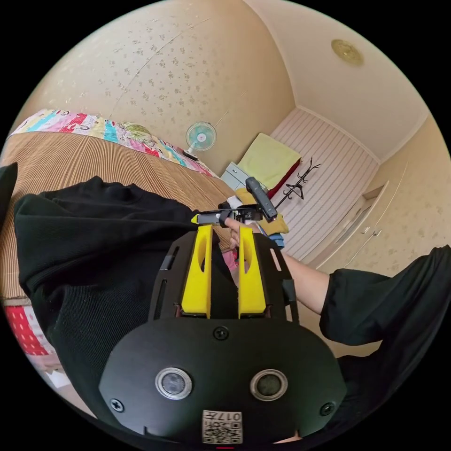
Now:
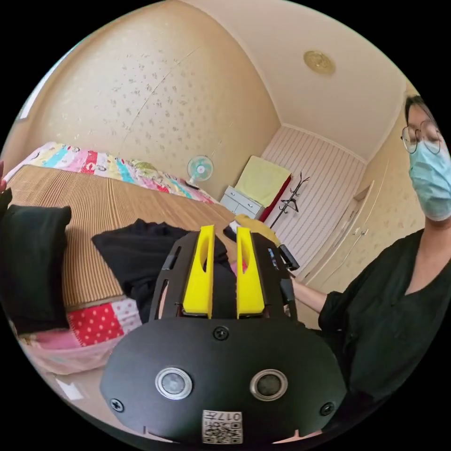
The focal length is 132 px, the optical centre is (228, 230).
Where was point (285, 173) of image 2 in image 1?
[294, 156]
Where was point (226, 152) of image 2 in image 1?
[232, 125]
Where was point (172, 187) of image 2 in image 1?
[164, 152]
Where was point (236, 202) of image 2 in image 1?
[238, 180]
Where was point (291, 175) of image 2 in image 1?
[300, 160]
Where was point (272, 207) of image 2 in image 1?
[276, 191]
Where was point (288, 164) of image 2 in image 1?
[299, 147]
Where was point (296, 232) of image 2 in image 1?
[298, 220]
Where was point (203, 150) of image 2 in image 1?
[207, 118]
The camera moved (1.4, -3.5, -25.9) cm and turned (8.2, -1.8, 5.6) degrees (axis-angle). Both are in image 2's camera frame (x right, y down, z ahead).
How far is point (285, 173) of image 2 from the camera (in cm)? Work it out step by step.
Match in image 1: (294, 156)
Lens distortion: too large to triangulate
Depth ≈ 289.4 cm
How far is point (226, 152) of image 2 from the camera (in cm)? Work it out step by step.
Match in image 1: (232, 125)
Lens distortion: too large to triangulate
Depth ≈ 271.2 cm
